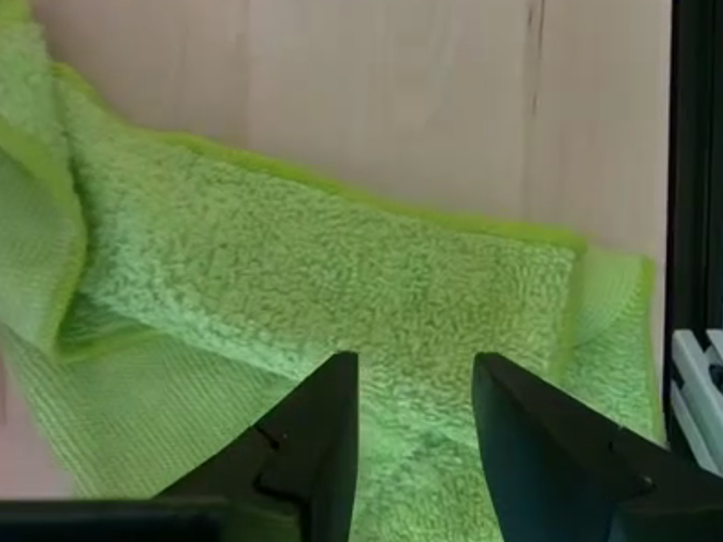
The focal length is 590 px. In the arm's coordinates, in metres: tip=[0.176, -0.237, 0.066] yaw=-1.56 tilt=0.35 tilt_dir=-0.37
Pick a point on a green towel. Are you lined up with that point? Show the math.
Green towel: pixel (174, 265)
Where the gripper would land: (385, 346)
Offset right in the picture: about -0.055 m
Offset up in the picture: about 0.022 m
Picture right, in the arm's axes = (cos(yaw), sin(yaw)) = (cos(-1.56), sin(-1.56)) = (0.011, -1.000)
Picture up, in the arm's axes = (-sin(yaw), cos(yaw)) = (1.000, 0.011)
Move = offset right * picture right + offset up * picture up = -0.055 * (0.011, -1.000) + 0.022 * (1.000, 0.011) = (0.021, 0.055) m
New position = tip + move = (0.176, -0.237) + (0.021, 0.055) = (0.197, -0.182) m
Distance to move = sqrt(0.021^2 + 0.055^2) = 0.059 m
Lined up (within 0.02 m)? 0.059 >= 0.02, so no
